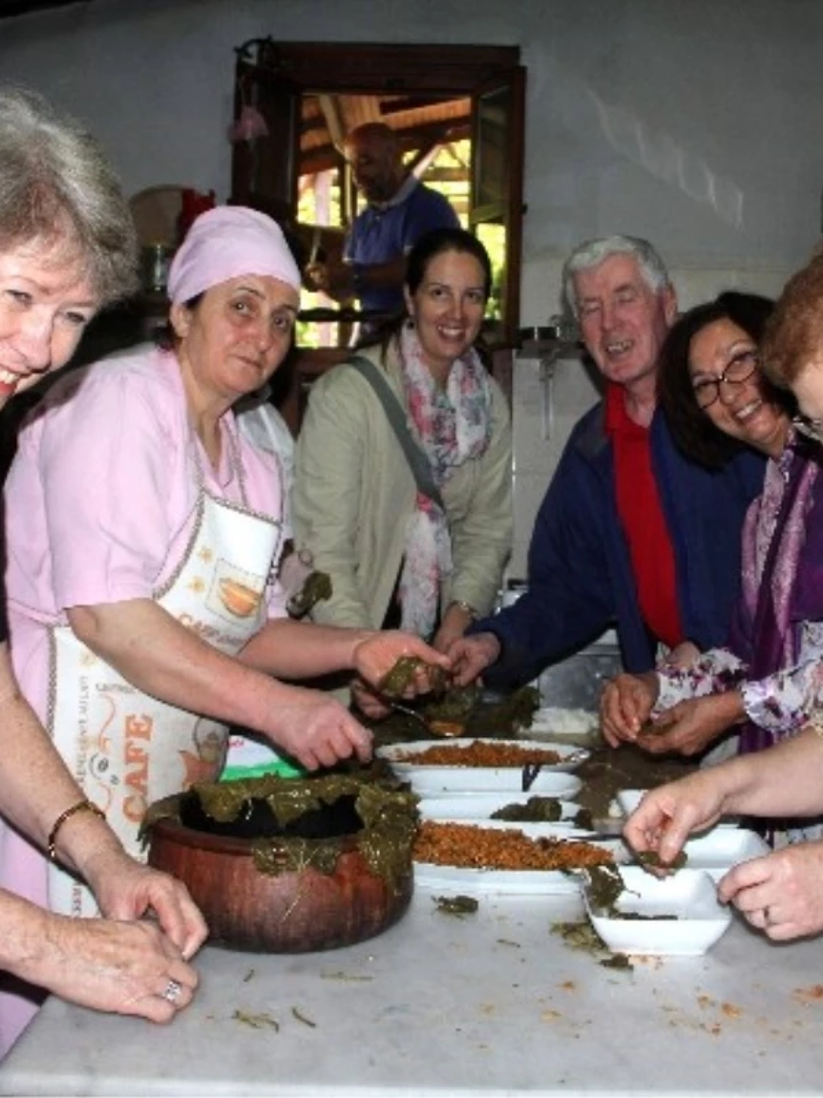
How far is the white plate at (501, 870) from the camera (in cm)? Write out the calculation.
Edge pixels: (413, 858), (624, 858)
Real size: about 28.6 cm
Size in pixels = 624 - 413 = 211 px
Focal length: about 1400 px
Depth = focal length * real size / size in pixels = 1400 * 28.6 / 211 = 189.8 cm
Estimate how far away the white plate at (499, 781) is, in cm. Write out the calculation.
Edge pixels: (401, 780), (582, 782)
Real size: about 31.1 cm
Size in pixels = sqrt((582 - 401)^2 + (782 - 780)^2) = 181 px
Depth = focal length * real size / size in pixels = 1400 * 31.1 / 181 = 240.6 cm
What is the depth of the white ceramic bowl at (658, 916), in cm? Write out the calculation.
Edge pixels: (586, 911), (731, 911)
Real size: about 17.4 cm
Size in pixels = 731 - 586 = 145 px
Depth = focal length * real size / size in pixels = 1400 * 17.4 / 145 = 168.0 cm
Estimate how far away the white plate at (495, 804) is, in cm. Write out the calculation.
Edge pixels: (416, 807), (580, 808)
Real size: about 26.7 cm
Size in pixels = sqrt((580 - 416)^2 + (808 - 807)^2) = 164 px
Depth = focal length * real size / size in pixels = 1400 * 26.7 / 164 = 227.9 cm
